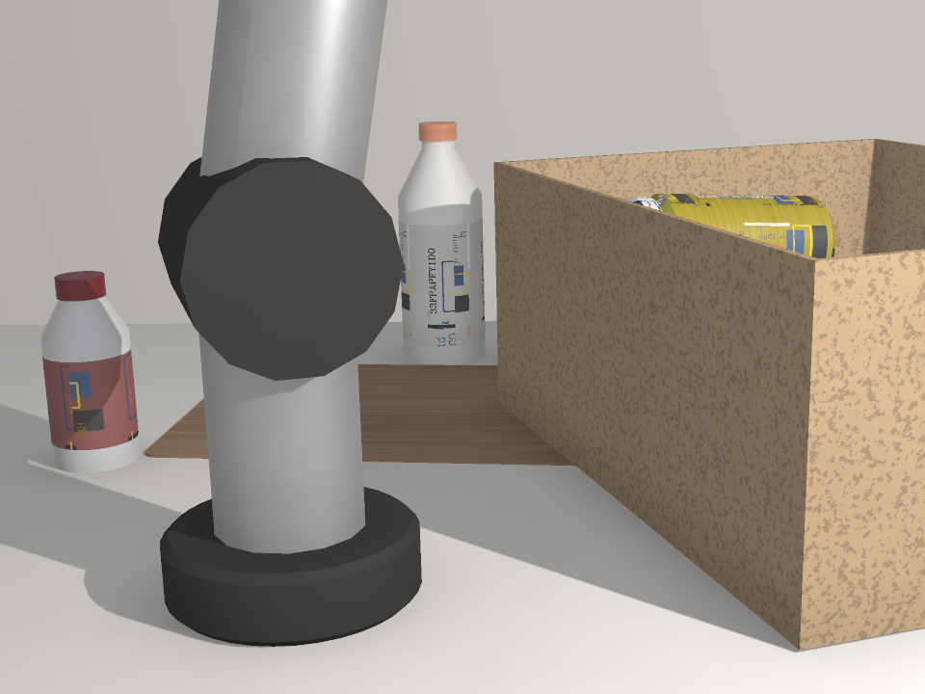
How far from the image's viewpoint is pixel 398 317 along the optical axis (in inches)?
147.63

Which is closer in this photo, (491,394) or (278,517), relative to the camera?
(278,517)

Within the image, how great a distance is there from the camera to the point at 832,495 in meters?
0.554

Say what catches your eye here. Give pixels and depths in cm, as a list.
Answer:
- bottle (89, 378): 80.5 cm

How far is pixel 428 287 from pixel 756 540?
0.484 meters

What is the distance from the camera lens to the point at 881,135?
315.6 centimetres

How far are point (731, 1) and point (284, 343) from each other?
2872mm

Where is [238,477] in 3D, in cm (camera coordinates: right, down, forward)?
(-10.1, 5.9, 59.6)

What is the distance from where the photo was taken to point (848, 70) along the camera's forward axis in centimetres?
314.8

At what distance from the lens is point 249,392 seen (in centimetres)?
58.3

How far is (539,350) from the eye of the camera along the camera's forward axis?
2.776 ft

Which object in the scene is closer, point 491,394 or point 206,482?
point 206,482

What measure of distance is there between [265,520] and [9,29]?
12.417ft

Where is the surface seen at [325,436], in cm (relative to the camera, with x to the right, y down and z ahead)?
(-6.2, 4.0, 59.4)

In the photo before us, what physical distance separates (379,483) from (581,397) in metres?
0.131

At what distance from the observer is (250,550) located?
60.3 cm

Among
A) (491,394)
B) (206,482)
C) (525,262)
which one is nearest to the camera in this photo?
(206,482)

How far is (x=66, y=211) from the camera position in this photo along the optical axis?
4.084m
